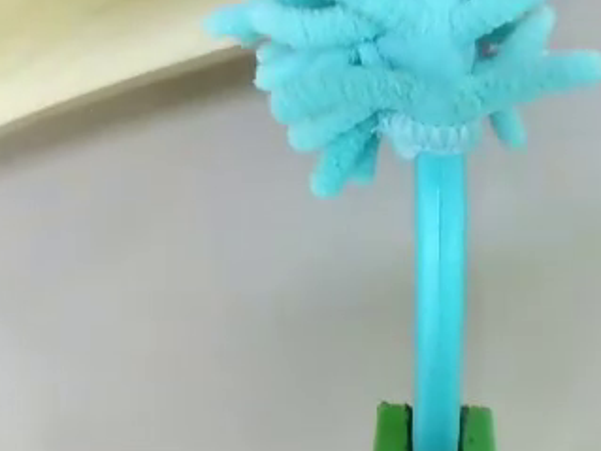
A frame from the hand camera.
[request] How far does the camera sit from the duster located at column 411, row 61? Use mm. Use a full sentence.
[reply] Looking through the camera, the duster located at column 411, row 61 is about 123 mm away.
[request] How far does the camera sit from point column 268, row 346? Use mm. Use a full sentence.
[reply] Looking through the camera, point column 268, row 346 is about 373 mm away.
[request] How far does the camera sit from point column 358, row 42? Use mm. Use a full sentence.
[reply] Looking through the camera, point column 358, row 42 is about 127 mm away.
